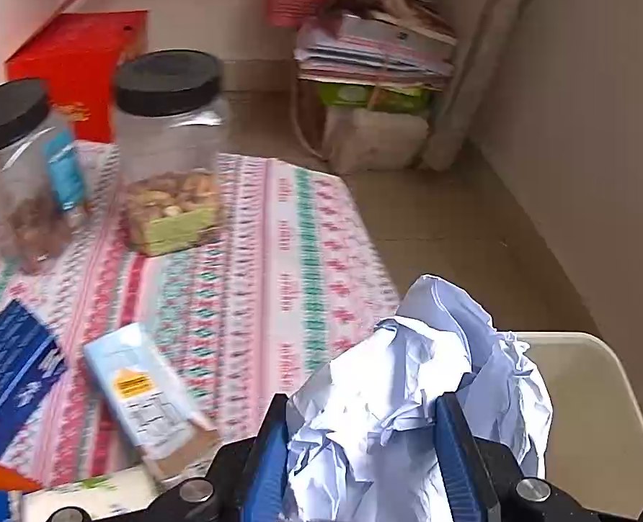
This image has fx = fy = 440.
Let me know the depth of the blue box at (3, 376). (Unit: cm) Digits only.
25.2
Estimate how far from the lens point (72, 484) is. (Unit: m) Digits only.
0.204
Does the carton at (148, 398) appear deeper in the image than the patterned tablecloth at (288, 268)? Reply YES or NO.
NO.
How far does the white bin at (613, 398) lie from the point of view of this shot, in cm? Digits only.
36.6
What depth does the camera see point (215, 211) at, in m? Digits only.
0.404
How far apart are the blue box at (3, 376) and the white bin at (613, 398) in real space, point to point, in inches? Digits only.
21.5
